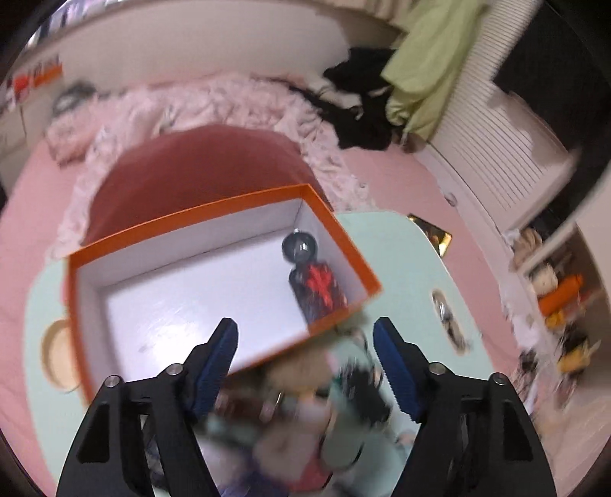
Compute the depth of the orange box at column 339, row 244 in camera coordinates. Looks like 0.210 metres.
Work out how far the orange box at column 339, row 244 is from the spot at column 219, row 343. Close to 0.148 metres.
quick check: the spot at column 259, row 145 or the spot at column 243, row 124 closer to cam? The spot at column 259, row 145, it seems.
How far from the camera would you say the spot at column 109, row 249 is? 0.148 metres.
Guess how far the spot at column 153, row 153 is from the lens. It's 0.237 metres away.
How far back from the lens is the spot at column 198, row 410? It's 0.058 metres away.
In this picture, how far from the camera is the spot at column 219, row 343? It's roughly 0.084 metres from the lens.
Find the distance between the spot at column 447, row 402 and the camera. 0.052 metres or so.
